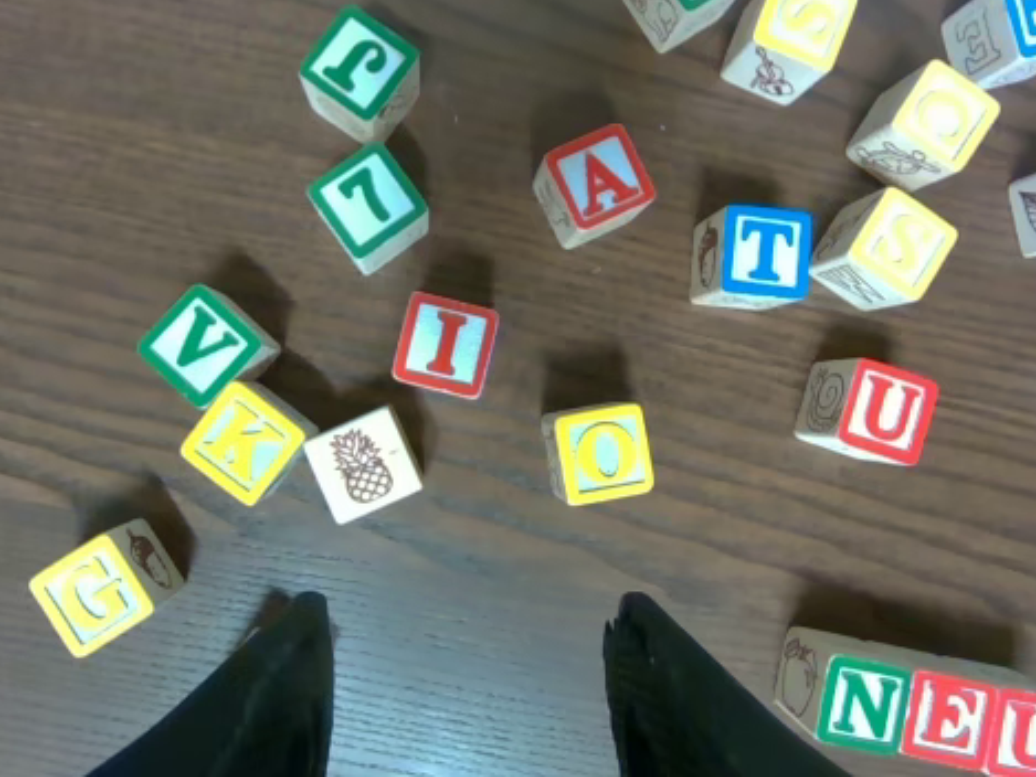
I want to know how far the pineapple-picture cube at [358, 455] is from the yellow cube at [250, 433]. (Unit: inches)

About 1.4 in.

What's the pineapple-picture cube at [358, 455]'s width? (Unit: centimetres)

About 3.1 cm.

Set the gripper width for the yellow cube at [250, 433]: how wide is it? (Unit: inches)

About 1.2 in.

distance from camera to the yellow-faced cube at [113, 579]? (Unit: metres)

About 0.228 m.

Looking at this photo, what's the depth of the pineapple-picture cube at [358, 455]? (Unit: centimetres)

About 23.2 cm.

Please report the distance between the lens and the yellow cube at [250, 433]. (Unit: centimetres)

About 23.1 cm.

